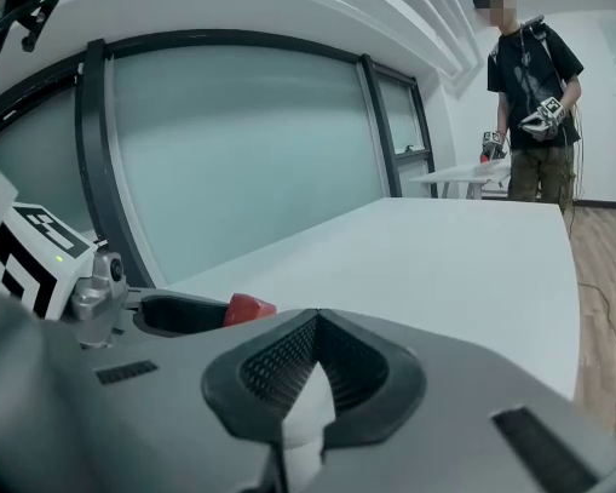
Question: ok so pixel (460, 144) and pixel (435, 99), which one is further away from the camera in this shot
Answer: Pixel (460, 144)

Question: Farther one, pixel (436, 261) or pixel (328, 257)?
Answer: Pixel (328, 257)

Question: Estimate how far pixel (465, 116) lies from pixel (328, 257) in the physical scene.
Answer: Around 306 cm

Question: Which one is deeper in the image, pixel (408, 73) or pixel (413, 109)?
Answer: Pixel (413, 109)

Question: How far into the scene is pixel (465, 116), counting from the camera?
Answer: Around 165 cm

